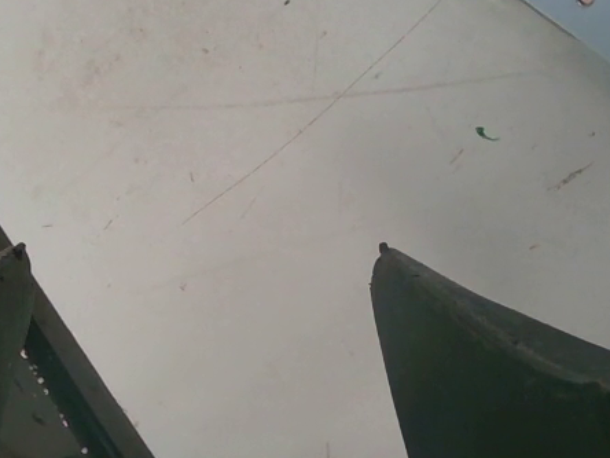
Could you estimate how far the spot at pixel x=393, y=303 is from the camera (centimeters)? Roughly is fine. Say it as you would aloud.
Fourteen centimetres.

Is the separation between the spot at pixel x=569, y=304 and the camera under 17 centimetres?
No.

Estimate the distance between the camera and the spot at pixel x=286, y=299. I need it in centimeters. Roughly is fine. Say it as you would aloud.
Thirty-three centimetres.

What's the z-distance of the spot at pixel x=460, y=120 from the camera (centimeters)? Roughly is fine. Say it as you would aloud.
Thirty-three centimetres.

Estimate the distance between the camera and the spot at pixel x=69, y=374. I need it in centimeters. Roughly is fine. Say it as you would aloud.
Thirty-four centimetres.

How far is the spot at pixel x=69, y=374 located from the spot at pixel x=569, y=304 (centimeters)? Roughly is fine. Say it as you would aloud.
Twenty-seven centimetres.

